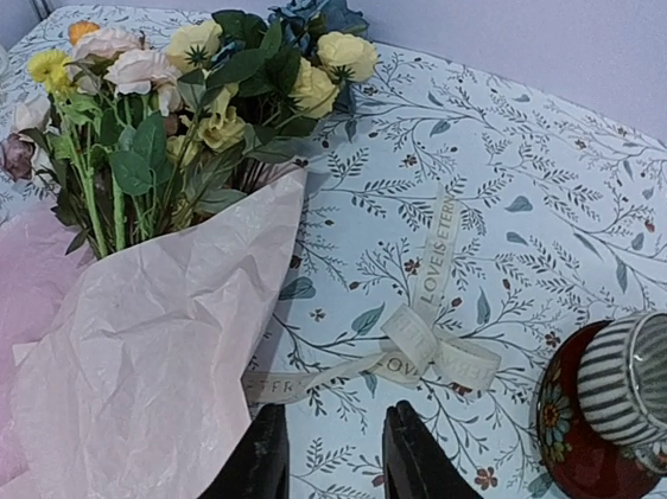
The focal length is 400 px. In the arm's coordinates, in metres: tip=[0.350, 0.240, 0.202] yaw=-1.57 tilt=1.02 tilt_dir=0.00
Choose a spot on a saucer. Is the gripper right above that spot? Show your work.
Saucer: at (586, 466)
Where the gripper would land: (335, 436)
Offset right in the image ≈ 0.193 m
Offset up in the image ≈ -0.051 m
Image right, in the arm's axes = (cos(yaw), sin(yaw)) = (cos(-1.57), sin(-1.57)) = (0.001, -1.000)
Image up, in the arm's axes = (-sin(yaw), cos(yaw)) = (1.000, 0.001)
Move = offset right * image right + offset up * image up = 0.193 * (0.001, -1.000) + (-0.051) * (1.000, 0.001) = (-0.051, -0.193) m
New position = tip + move = (0.350, 0.240) + (-0.051, -0.193) = (0.299, 0.047) m
Distance to move = sqrt((-0.051)^2 + (-0.193)^2) = 0.200 m
Lined up (within 0.02 m)? 0.200 >= 0.02, so no
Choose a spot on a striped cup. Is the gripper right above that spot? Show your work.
Striped cup: at (642, 365)
Where the gripper would land: (335, 436)
Offset right in the image ≈ 0.259 m
Offset up in the image ≈ 0.019 m
Image right, in the arm's axes = (cos(yaw), sin(yaw)) = (cos(-1.57), sin(-1.57)) = (0.001, -1.000)
Image up, in the arm's axes = (-sin(yaw), cos(yaw)) = (1.000, 0.001)
Move = offset right * image right + offset up * image up = 0.259 * (0.001, -1.000) + 0.019 * (1.000, 0.001) = (0.019, -0.259) m
New position = tip + move = (0.350, 0.240) + (0.019, -0.259) = (0.369, -0.019) m
Distance to move = sqrt(0.019^2 + (-0.259)^2) = 0.260 m
Lined up (within 0.02 m)? 0.260 >= 0.02, so no
